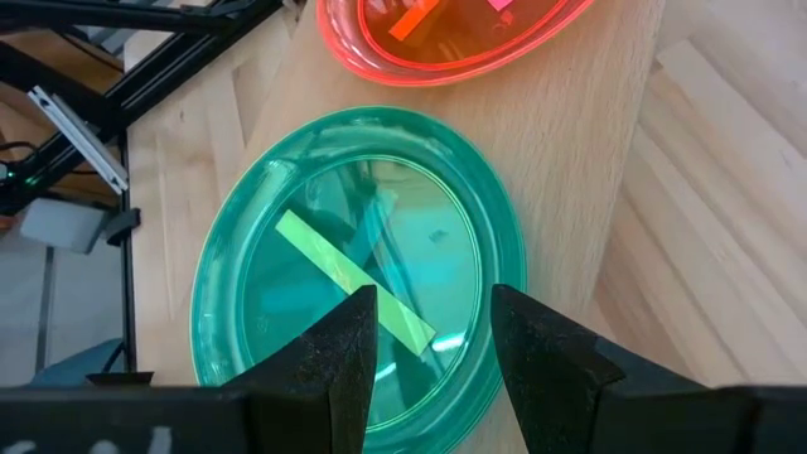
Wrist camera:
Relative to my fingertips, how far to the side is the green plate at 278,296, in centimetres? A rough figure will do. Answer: Looks like 7 centimetres left.
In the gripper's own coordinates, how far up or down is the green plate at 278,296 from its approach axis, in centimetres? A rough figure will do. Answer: It's 4 centimetres down in the gripper's frame.
